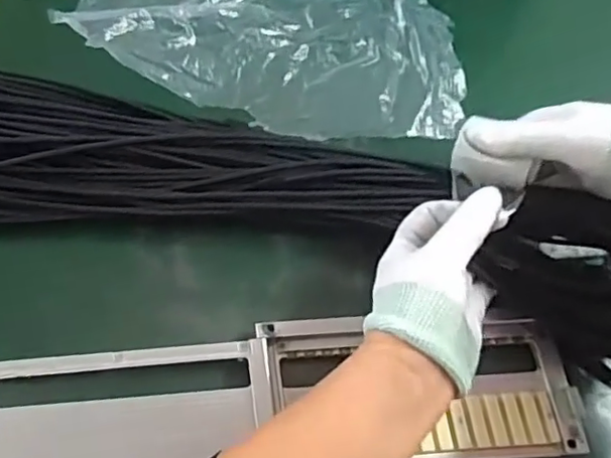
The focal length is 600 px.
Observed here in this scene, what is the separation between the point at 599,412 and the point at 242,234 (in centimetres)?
27.6

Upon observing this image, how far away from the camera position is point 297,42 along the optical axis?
0.534 m

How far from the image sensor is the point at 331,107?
0.518m

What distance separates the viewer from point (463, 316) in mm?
347

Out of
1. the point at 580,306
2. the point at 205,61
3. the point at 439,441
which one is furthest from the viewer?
the point at 205,61

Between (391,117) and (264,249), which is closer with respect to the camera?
(264,249)

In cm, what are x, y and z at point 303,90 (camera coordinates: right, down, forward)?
(-0.6, -11.3, 52.1)

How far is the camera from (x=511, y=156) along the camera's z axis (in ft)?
1.370

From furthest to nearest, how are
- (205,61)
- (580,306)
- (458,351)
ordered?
(205,61) > (580,306) > (458,351)

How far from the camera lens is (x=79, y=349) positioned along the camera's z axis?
400mm

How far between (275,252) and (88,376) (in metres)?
0.161

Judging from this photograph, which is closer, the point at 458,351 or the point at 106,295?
the point at 458,351

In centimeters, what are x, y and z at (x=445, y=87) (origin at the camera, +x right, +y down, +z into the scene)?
(10.6, -11.1, 52.7)

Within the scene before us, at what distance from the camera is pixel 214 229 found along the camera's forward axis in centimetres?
43.9

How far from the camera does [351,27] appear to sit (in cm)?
54.6

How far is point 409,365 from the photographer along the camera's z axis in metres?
0.326

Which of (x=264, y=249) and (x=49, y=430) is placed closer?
(x=49, y=430)

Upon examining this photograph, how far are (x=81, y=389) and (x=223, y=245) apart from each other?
14.6cm

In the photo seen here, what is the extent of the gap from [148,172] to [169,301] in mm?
99

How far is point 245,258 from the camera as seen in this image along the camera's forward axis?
438 millimetres

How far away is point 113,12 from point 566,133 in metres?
0.337

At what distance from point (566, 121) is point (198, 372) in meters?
0.279

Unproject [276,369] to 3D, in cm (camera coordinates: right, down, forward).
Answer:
(-2.0, 9.5, 39.4)
